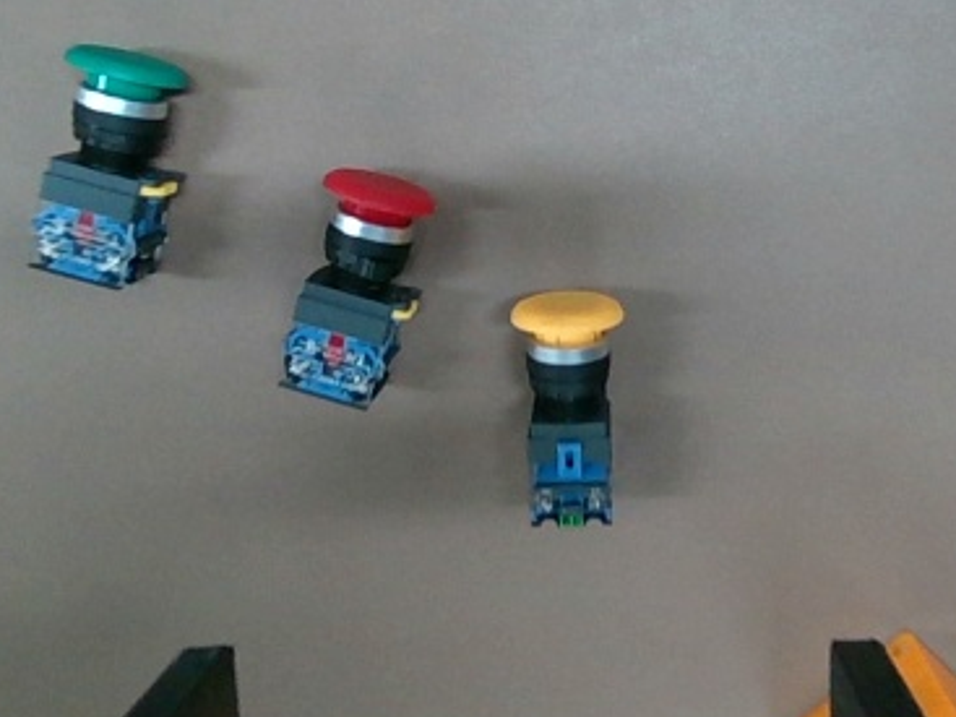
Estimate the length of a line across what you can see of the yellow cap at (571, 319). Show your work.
True size: about 3.7 cm
Opposite edges: (511, 319), (621, 319)
Size in the image = 621 - 511 = 110 px
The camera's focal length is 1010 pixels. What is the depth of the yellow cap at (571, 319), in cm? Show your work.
Distance = focal length * true size / size in the image = 1010 * 3.7 / 110 = 34.0 cm
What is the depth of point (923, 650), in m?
0.39
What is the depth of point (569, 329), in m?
0.34
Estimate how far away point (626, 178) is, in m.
0.36
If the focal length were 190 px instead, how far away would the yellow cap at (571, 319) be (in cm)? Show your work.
Distance = focal length * true size / size in the image = 190 * 3.7 / 110 = 6.4 cm
